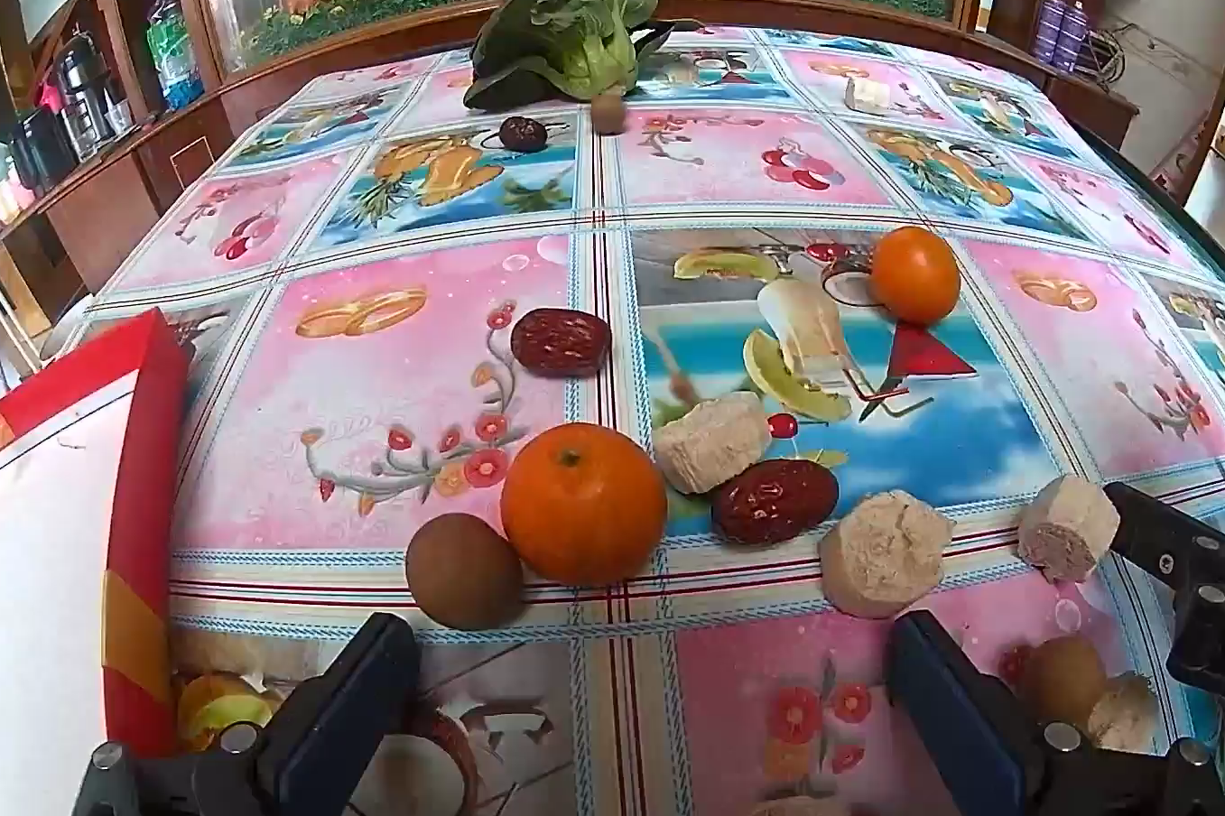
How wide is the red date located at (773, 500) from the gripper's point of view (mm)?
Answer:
18 millimeters
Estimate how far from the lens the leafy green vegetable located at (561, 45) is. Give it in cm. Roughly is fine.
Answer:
26 centimeters
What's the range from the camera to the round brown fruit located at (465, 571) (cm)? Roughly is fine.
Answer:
10 centimeters
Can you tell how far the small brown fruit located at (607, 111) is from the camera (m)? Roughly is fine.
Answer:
0.25 meters
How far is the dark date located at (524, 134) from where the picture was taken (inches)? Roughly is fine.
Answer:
10 inches
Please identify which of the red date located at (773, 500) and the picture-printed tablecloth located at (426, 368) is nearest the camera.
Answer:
the red date
